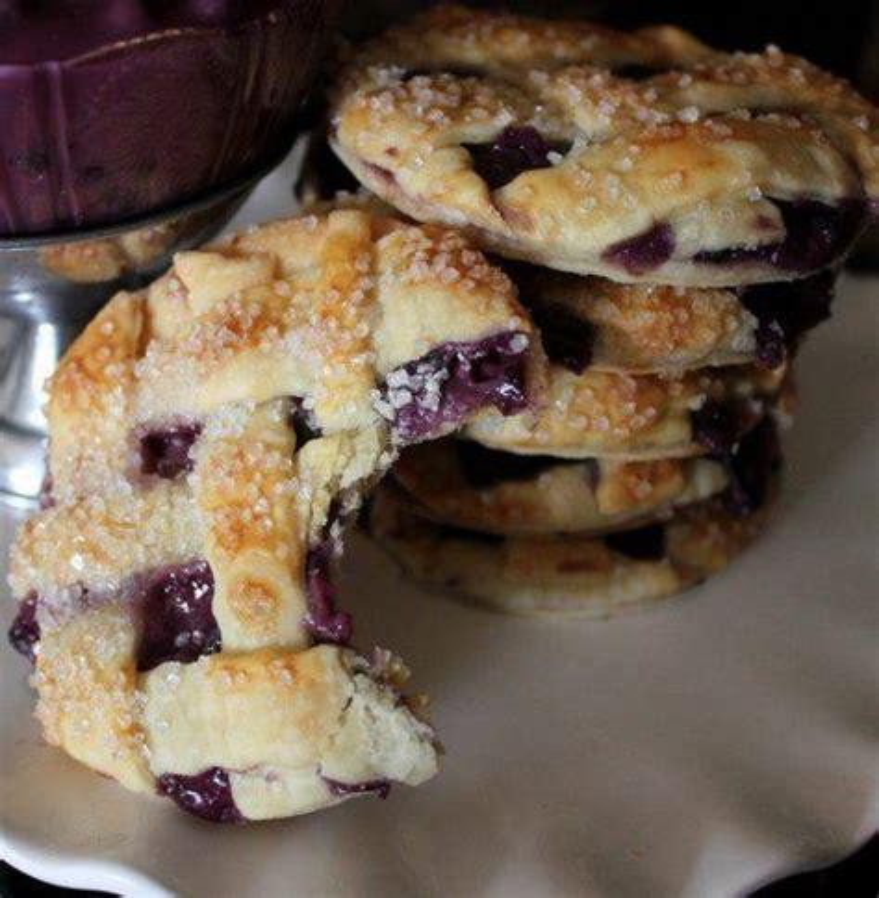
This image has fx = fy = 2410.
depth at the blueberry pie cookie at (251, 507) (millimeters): 280
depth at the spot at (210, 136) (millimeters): 309
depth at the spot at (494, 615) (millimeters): 322
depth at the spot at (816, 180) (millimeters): 290
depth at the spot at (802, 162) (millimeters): 290
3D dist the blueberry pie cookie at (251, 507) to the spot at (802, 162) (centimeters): 7.8
